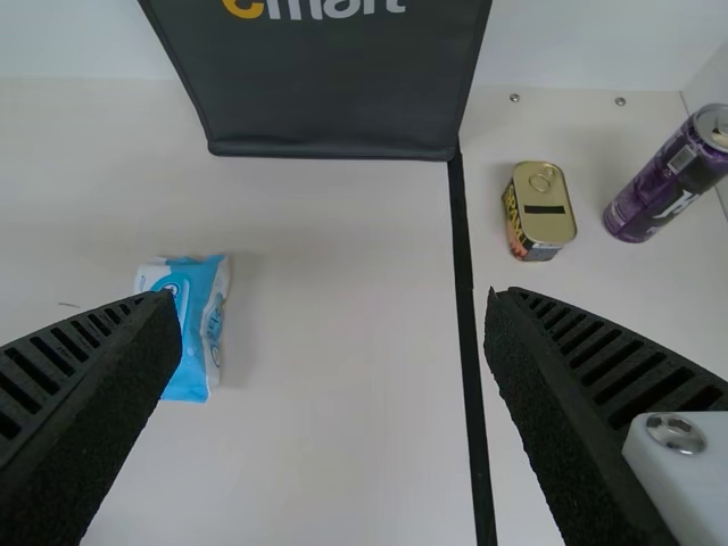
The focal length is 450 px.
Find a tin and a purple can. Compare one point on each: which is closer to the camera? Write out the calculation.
Tin: pixel (539, 215), depth ≈ 46.1 cm
Purple can: pixel (688, 165), depth ≈ 38.0 cm
Comparison: 38.0 < 46.1
Closer to the camera: purple can
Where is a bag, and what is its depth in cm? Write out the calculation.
Pixel: (289, 79)
Edge pixels: (182, 80), (471, 80)
Apparent size = 471 - 182 = 289 px
Real size ≈ 29.2 cm
Distance = focal length · real size / apparent size = 450 · 29.2 / 289 = 45.5 cm
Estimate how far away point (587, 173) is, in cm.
54.2
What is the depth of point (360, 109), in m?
0.484
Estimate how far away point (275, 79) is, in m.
0.447
